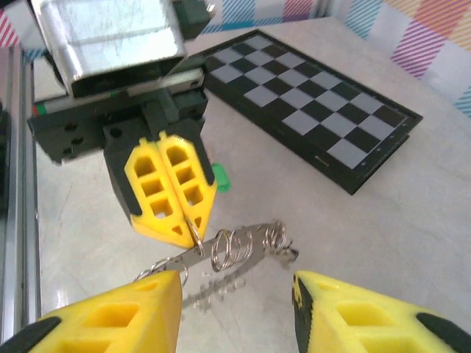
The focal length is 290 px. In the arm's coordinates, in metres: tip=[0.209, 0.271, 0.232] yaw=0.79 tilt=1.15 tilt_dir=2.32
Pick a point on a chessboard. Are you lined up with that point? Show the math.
Chessboard: at (344, 128)
Going straight down, the gripper lands: below the image
Error right in the image ≈ 0.175 m
Error up in the image ≈ 0.289 m
Image right, in the arm's axes = (cos(yaw), sin(yaw)) = (cos(0.79), sin(0.79)) = (0.704, 0.710)
Image up, in the arm's axes = (-sin(yaw), cos(yaw)) = (-0.710, 0.704)
Move = error right × image right + error up × image up = 0.175 × (0.704, 0.710) + 0.289 × (-0.710, 0.704) = (-0.082, 0.328) m
New position = tip + move = (0.209, 0.271) + (-0.082, 0.328) = (0.127, 0.599) m
Distance to move = √((-0.082)² + 0.328²) = 0.338 m
Lined up (within 0.02 m)? 0.338 ≥ 0.02, so no
